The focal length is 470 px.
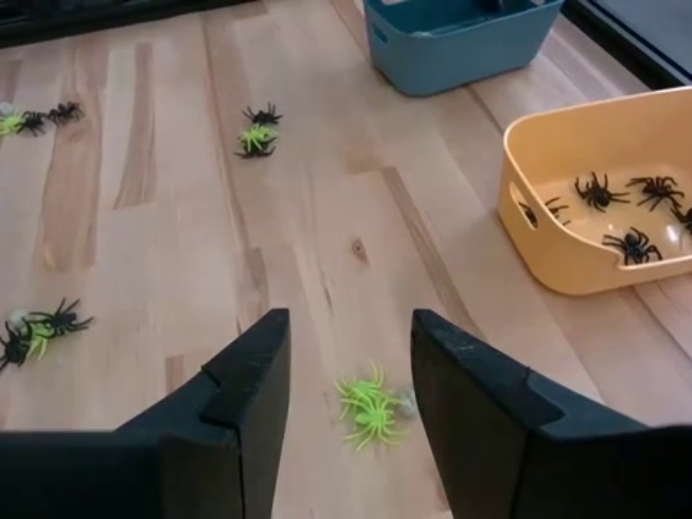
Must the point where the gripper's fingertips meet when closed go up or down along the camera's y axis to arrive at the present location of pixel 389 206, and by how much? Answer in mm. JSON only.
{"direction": "up", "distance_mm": 54}

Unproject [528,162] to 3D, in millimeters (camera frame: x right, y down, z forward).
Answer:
(116, -62, 306)

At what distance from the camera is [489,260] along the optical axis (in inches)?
11.68

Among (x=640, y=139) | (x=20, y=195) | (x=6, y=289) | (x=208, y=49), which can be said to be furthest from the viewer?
(x=208, y=49)

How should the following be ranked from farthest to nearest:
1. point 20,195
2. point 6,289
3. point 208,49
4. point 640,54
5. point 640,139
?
point 208,49
point 640,54
point 20,195
point 640,139
point 6,289

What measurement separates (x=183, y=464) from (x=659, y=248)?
12.86 inches

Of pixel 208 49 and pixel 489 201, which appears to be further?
pixel 208 49

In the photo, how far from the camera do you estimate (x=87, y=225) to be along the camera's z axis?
1.051 feet

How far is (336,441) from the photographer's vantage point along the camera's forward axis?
233 mm

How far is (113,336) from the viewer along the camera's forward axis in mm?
269

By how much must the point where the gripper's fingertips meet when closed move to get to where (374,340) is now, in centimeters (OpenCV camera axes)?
(1.2, 2.8, 15.6)

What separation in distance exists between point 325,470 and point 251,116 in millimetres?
283

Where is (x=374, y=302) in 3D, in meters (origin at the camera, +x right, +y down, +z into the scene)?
(0.016, 0.025, 0.280)

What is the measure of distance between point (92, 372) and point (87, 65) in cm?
33.9

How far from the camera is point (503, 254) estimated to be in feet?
0.98

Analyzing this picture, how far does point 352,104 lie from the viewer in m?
0.39

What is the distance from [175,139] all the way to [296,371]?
0.751ft

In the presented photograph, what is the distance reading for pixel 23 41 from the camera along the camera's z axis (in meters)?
0.47

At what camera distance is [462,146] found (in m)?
0.36

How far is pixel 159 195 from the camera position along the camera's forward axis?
1.104ft

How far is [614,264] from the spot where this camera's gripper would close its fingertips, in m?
0.18

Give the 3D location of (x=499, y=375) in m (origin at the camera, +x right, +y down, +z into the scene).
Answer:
(0.024, 0.018, 0.076)

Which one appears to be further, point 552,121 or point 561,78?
point 561,78

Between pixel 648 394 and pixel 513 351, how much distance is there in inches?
2.59

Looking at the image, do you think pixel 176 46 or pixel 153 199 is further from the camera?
pixel 176 46

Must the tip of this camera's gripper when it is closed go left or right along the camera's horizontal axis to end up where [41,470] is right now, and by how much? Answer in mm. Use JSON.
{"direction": "left", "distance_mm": 25}

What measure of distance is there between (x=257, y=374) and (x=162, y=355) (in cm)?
21.3
